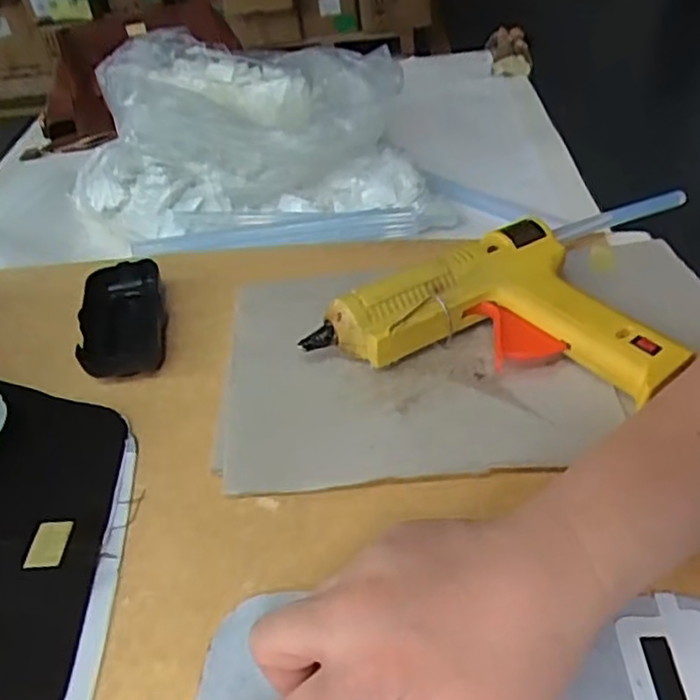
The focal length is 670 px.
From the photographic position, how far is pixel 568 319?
0.398 m

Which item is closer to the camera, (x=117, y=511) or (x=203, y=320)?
(x=117, y=511)

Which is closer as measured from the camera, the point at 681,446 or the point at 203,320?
the point at 681,446

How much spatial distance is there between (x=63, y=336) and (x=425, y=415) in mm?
260

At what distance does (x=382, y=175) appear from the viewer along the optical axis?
67.2 cm

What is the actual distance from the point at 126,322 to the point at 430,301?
21.0cm

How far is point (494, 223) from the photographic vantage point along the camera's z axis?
69.4cm

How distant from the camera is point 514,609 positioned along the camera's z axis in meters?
0.237

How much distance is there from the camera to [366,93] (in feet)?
2.287

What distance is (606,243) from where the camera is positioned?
0.499 metres

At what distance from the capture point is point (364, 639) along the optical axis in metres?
0.245

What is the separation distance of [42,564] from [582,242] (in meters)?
0.404

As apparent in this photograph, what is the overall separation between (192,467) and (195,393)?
0.056m

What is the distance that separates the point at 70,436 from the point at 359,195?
0.381 meters

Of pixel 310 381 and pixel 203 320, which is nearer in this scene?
pixel 310 381

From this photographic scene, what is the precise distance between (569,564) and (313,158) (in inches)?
19.34

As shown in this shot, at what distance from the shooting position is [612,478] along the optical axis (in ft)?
0.878

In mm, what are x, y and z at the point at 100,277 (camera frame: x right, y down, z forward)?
(-183, -53, 493)

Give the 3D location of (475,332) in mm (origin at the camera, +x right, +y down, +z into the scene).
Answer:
(81, -12, 433)

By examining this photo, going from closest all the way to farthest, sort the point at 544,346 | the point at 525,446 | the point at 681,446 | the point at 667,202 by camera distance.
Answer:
the point at 681,446
the point at 525,446
the point at 544,346
the point at 667,202

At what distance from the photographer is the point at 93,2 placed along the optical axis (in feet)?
8.174

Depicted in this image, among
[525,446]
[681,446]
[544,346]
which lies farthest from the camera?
[544,346]

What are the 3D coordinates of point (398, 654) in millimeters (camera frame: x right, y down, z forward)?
(17, 108, 239)
